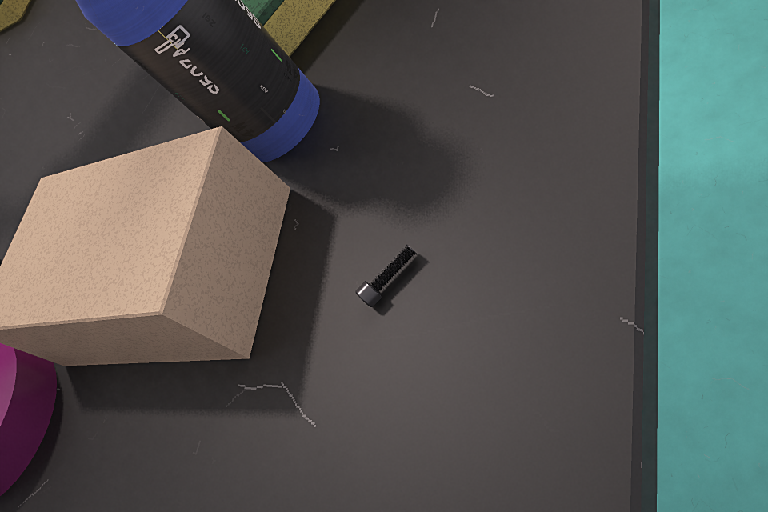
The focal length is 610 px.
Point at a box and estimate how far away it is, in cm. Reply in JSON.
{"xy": [145, 256], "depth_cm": 20.4}
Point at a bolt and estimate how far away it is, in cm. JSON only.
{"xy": [386, 276], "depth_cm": 20.0}
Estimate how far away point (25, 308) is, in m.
0.226
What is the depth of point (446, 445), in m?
0.169
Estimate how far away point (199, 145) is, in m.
0.219
